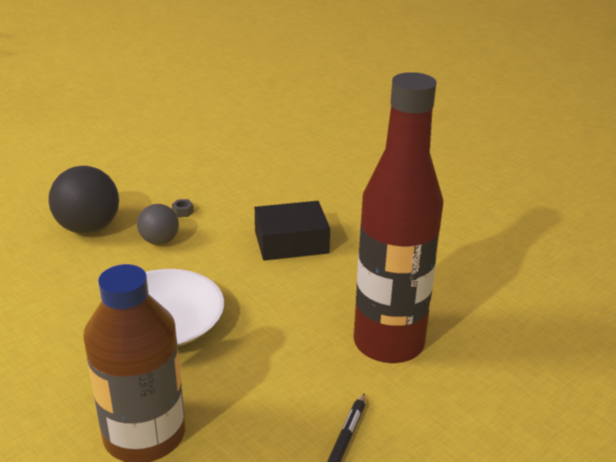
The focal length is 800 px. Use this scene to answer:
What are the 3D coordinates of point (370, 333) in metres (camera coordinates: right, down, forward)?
(0.050, 0.082, 0.636)

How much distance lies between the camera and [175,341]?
534 mm

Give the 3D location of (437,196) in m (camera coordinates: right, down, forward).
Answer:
(0.094, -0.025, 0.577)

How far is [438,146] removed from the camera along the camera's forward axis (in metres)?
0.957

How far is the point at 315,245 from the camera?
0.760 metres

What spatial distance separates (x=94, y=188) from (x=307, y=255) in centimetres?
21.1

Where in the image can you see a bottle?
(400,230)

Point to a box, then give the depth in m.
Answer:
[292, 230], 0.747 m

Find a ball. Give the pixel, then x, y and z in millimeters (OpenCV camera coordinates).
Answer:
[158,224], at (-141, -6, 752)

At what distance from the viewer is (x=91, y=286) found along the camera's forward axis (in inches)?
28.40

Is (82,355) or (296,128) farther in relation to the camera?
(296,128)

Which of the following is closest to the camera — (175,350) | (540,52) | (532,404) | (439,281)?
(175,350)

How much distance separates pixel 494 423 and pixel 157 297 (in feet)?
0.997

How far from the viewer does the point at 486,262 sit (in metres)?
0.763

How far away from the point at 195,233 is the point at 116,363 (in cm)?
30.1

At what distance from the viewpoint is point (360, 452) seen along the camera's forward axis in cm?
56.9

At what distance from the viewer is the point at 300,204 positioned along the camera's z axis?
0.786 m

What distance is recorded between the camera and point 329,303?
0.707 meters

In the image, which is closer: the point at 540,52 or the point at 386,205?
the point at 386,205

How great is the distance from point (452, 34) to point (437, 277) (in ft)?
2.145
